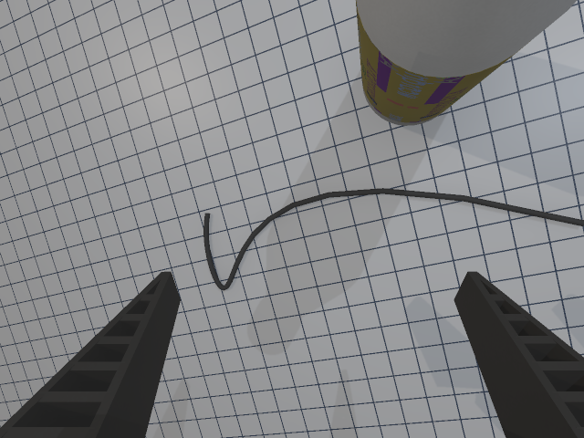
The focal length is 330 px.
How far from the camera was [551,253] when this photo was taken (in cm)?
22.6

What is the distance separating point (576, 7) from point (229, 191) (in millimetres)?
258

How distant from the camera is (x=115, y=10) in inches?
10.71

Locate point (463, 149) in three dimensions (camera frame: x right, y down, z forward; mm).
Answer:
(117, -48, 229)

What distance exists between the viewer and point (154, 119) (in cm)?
27.7

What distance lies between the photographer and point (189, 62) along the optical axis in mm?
264

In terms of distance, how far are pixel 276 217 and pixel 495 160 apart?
0.159m

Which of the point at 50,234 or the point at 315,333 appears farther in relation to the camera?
the point at 50,234

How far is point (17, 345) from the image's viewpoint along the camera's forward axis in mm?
347

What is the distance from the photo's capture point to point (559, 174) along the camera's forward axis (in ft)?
0.717

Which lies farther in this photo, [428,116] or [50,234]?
[50,234]

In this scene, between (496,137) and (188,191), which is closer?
(496,137)

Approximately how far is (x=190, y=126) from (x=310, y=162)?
104mm

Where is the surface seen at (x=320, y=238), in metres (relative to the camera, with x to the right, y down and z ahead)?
(0.022, 0.015, 0.260)

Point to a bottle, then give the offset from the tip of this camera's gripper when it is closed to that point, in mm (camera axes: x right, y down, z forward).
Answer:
[440, 49], offset (32, -73, -33)

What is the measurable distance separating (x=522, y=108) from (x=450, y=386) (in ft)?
0.671

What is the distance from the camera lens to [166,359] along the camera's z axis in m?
0.308

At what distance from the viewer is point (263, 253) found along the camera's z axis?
272 millimetres
